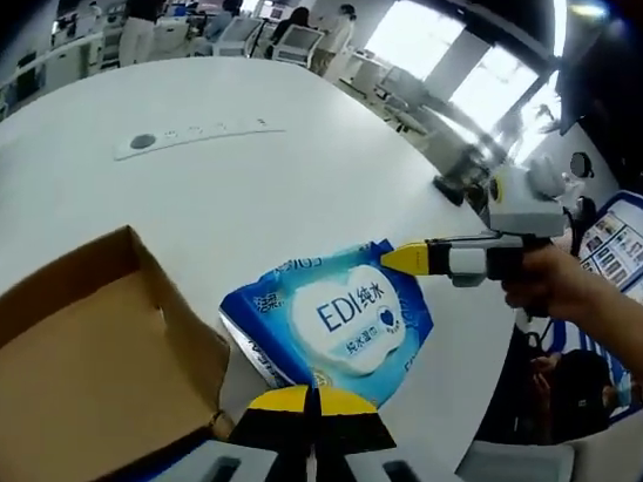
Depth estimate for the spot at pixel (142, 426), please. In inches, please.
That's 2.5 inches.
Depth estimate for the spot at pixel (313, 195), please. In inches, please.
That's 13.1 inches.
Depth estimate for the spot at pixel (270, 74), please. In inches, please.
That's 25.4 inches.
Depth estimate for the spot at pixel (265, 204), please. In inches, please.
That's 11.3 inches.
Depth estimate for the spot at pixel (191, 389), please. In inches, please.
That's 3.4 inches.
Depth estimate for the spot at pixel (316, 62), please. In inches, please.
That's 102.9 inches.
